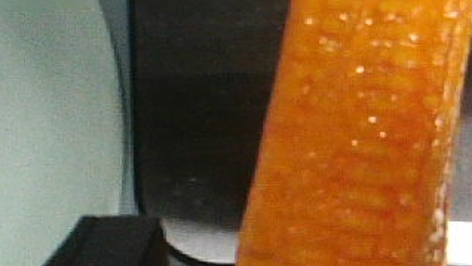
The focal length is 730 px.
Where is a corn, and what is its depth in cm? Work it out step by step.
Position in the image: (342, 242)
Edges: (284, 40), (463, 68)
Apparent size = sqrt((463 - 284)**2 + (68 - 40)**2) = 181 px
Actual size ~ 3.3 cm
Distance from the camera = focal length * actual size / apparent size = 730 * 3.3 / 181 = 13.3 cm
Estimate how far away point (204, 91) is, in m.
0.170
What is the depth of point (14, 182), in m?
0.208
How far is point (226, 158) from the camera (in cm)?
17.1
